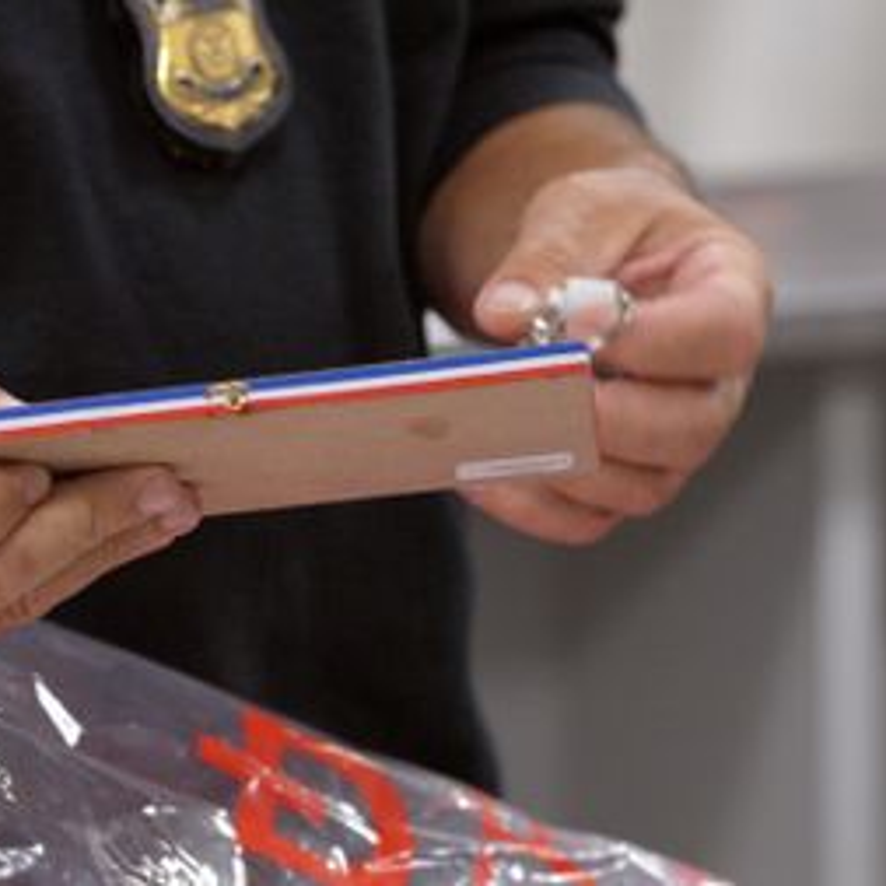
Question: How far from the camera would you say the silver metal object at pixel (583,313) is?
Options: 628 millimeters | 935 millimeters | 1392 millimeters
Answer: 935 millimeters

